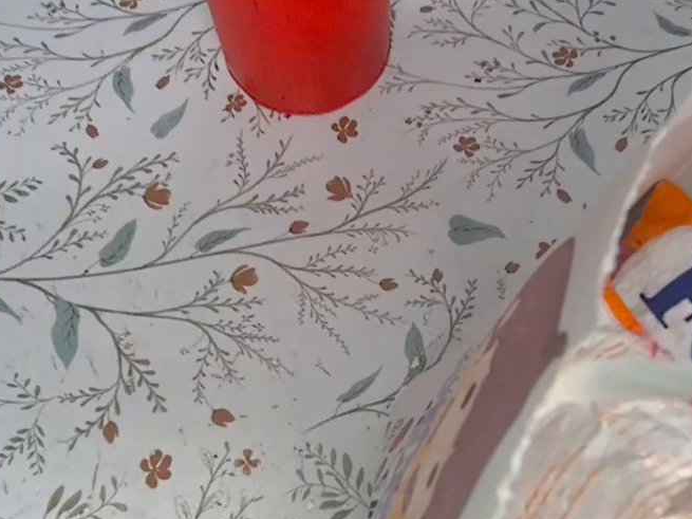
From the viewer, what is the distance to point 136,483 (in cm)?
35.5

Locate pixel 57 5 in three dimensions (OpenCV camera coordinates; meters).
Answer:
(-0.186, -0.153, 0.500)

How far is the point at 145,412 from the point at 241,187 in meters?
0.133

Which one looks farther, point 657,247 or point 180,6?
point 180,6

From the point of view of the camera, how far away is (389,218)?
412mm

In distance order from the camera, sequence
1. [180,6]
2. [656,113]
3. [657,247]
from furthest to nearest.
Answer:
[180,6] > [656,113] > [657,247]

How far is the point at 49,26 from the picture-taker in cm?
49.3

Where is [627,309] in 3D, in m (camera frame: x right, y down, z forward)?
(0.068, 0.012, 0.166)

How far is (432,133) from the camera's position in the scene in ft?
1.429

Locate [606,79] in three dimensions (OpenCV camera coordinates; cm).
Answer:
(16.4, -10.3, 44.3)

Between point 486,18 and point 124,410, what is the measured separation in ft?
1.038

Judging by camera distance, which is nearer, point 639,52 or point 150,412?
point 150,412

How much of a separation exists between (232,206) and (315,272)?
64mm

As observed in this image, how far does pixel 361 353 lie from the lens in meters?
0.376

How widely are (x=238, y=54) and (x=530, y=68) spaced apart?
0.179 m

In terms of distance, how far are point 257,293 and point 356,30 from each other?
0.483 ft

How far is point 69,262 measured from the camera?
0.414 m

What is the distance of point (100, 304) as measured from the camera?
15.78 inches

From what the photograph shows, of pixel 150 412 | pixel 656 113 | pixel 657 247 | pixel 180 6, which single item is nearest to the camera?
pixel 657 247

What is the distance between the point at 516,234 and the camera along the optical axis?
40.1cm

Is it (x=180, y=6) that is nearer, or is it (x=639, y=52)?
(x=639, y=52)

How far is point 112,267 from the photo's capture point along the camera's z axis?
41.0 centimetres

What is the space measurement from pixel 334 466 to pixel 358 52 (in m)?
0.220
